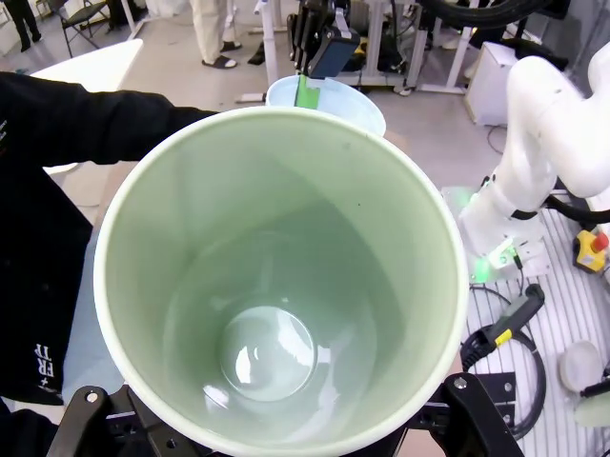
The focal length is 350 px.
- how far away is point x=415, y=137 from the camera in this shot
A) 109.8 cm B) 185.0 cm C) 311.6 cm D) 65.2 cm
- B)
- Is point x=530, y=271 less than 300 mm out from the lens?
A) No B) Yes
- A)
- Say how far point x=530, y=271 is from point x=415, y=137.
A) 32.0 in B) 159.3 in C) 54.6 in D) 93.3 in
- C)
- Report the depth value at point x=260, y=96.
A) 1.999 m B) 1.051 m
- A)
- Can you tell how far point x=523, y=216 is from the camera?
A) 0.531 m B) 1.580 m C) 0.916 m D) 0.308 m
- A)
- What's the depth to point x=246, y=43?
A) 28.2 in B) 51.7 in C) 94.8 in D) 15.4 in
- C)
